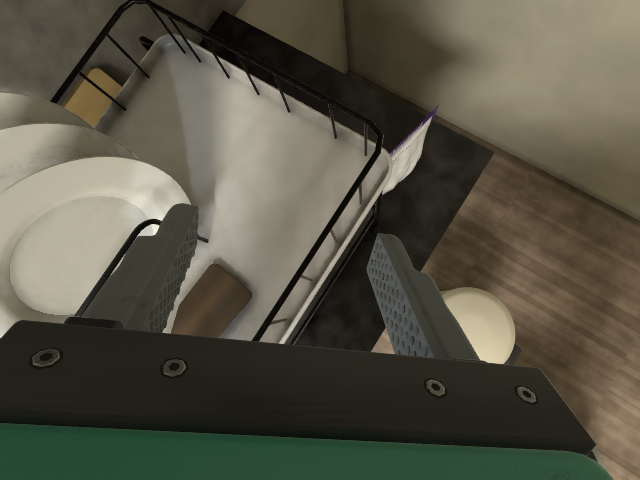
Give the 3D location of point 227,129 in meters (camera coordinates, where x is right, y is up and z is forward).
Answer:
(-0.110, 0.131, 0.447)

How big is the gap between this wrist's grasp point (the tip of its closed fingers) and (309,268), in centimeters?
24.6

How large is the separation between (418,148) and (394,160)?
6.6 cm

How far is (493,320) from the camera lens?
1.056m

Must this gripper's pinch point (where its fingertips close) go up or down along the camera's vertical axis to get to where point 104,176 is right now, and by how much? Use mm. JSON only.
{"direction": "up", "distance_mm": 51}

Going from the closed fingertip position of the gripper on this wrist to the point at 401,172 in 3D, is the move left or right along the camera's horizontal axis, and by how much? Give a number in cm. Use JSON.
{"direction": "right", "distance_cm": 14.9}

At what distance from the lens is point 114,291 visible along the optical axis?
0.099 metres

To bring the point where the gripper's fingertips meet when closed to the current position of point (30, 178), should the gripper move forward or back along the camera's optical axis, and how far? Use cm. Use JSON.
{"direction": "forward", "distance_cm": 9.5}

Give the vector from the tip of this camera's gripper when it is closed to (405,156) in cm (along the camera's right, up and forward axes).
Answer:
(14.7, 13.0, 42.3)

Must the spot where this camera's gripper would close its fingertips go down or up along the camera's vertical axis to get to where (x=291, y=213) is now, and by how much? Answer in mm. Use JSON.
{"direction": "up", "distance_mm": 29}

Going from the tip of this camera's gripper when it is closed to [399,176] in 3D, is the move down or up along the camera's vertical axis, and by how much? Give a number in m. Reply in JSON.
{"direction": "up", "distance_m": 0.107}

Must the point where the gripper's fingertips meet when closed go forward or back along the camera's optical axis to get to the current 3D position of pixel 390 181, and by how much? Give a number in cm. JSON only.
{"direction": "forward", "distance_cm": 46.1}

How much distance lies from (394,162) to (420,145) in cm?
6.6

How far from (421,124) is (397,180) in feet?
0.382

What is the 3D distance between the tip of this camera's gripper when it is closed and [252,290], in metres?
0.261

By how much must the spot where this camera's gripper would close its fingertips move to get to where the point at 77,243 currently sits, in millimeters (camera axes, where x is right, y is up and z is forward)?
(-193, -3, 158)

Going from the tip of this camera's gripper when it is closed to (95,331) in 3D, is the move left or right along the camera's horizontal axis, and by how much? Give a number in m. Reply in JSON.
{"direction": "left", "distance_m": 0.028}

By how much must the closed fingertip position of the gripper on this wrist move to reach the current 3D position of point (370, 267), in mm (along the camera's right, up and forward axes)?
(37, -13, 5)

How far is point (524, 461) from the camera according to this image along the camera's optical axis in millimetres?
65

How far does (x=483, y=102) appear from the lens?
4.339 ft
